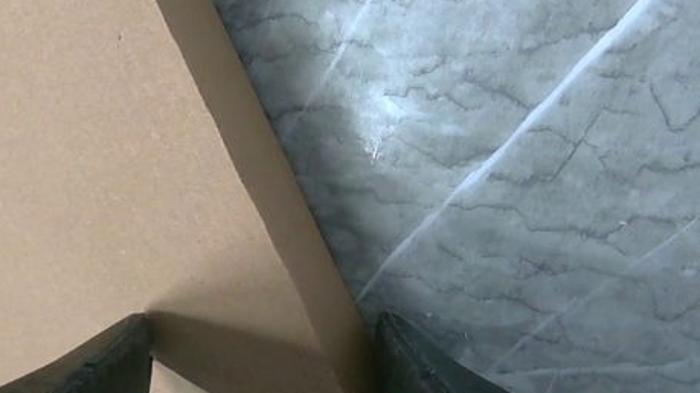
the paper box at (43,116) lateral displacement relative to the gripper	5 cm left
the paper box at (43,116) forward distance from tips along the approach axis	3 cm
